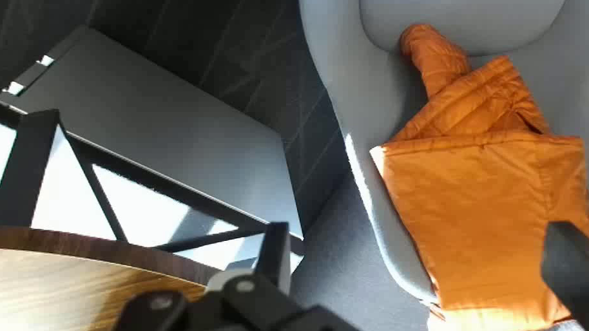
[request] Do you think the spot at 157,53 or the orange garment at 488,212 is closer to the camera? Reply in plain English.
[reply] Of the spot at 157,53 and the orange garment at 488,212, nearest the camera position is the orange garment at 488,212.
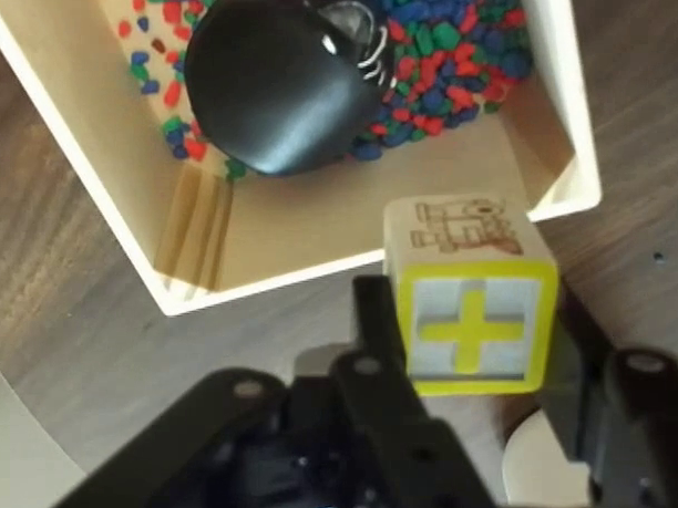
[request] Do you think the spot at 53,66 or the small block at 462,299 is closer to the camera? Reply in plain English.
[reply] Of the spot at 53,66 and the small block at 462,299, nearest the camera position is the small block at 462,299.
